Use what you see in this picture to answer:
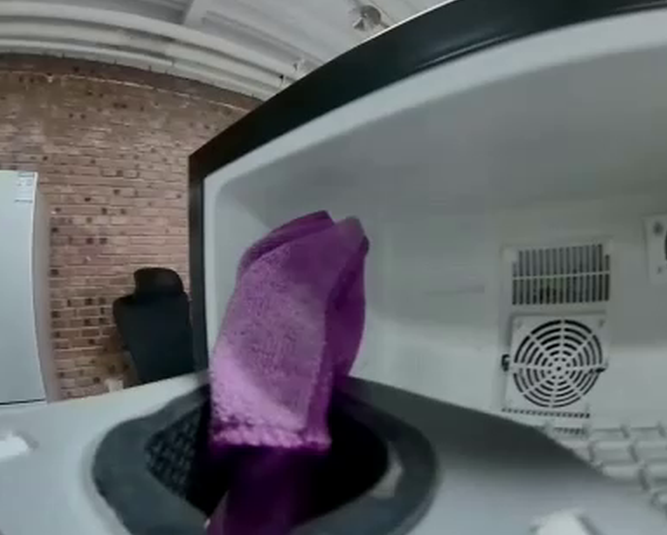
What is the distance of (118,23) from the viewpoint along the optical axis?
0.694 meters

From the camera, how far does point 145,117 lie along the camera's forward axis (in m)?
1.155

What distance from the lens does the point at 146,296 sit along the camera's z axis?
41.85 inches

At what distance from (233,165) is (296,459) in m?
0.119

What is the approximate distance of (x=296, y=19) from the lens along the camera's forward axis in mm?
1352

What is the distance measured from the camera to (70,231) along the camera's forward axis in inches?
35.77

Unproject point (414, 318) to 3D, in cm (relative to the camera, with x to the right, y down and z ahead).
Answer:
(8.3, 5.2, 27.3)

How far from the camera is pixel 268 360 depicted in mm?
77

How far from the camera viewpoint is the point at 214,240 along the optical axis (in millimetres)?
130

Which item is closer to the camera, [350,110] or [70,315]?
[350,110]

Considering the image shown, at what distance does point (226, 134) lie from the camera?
0.352 ft

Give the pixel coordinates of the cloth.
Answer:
(280, 374)

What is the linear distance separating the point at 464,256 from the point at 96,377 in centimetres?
168.8

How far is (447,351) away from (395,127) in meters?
0.238

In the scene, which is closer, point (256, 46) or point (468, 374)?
point (468, 374)

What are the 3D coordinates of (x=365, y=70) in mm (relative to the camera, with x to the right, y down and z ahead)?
(12, -56, 66)

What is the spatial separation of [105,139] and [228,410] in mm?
1703

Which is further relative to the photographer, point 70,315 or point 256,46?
point 256,46
